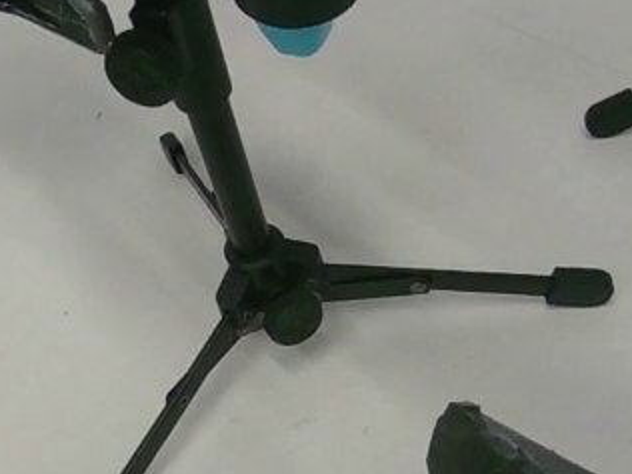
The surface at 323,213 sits 38.6 cm from the camera.
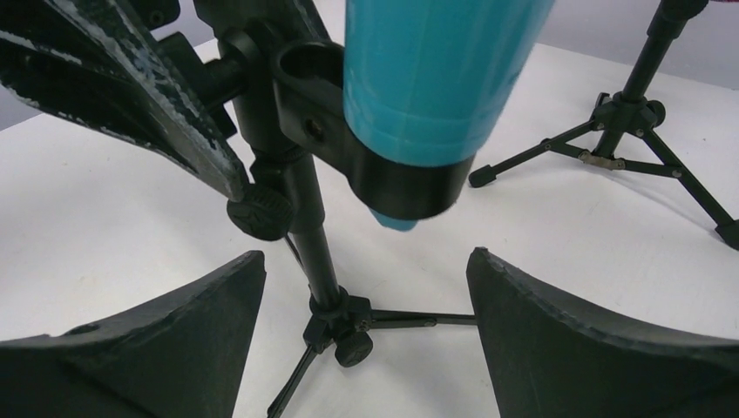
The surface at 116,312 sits 26.9 cm from the camera.
